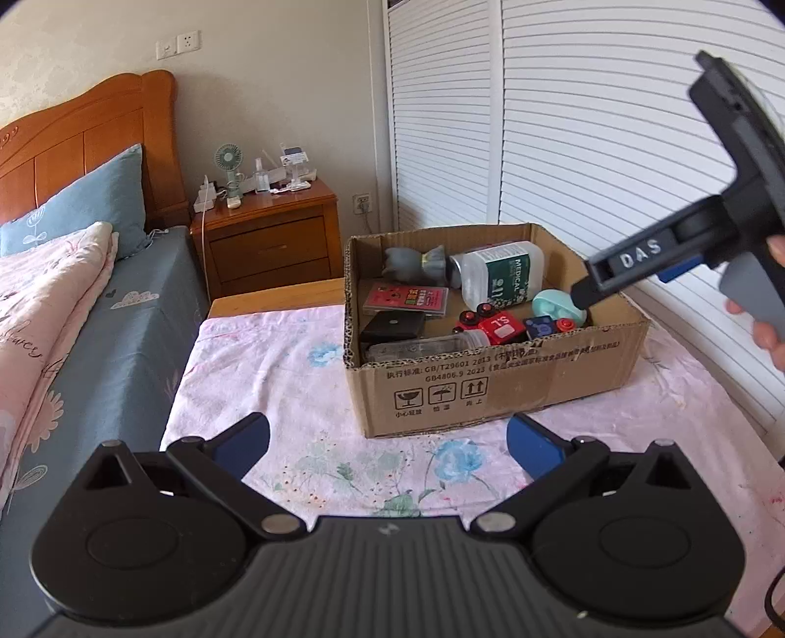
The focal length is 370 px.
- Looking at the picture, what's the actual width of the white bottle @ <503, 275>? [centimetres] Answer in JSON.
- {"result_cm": 6.4}
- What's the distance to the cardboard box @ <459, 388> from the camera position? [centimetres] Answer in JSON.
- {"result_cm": 25.5}
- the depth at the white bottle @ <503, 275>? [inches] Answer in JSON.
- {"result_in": 14.1}
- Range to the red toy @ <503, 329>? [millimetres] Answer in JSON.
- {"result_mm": 313}
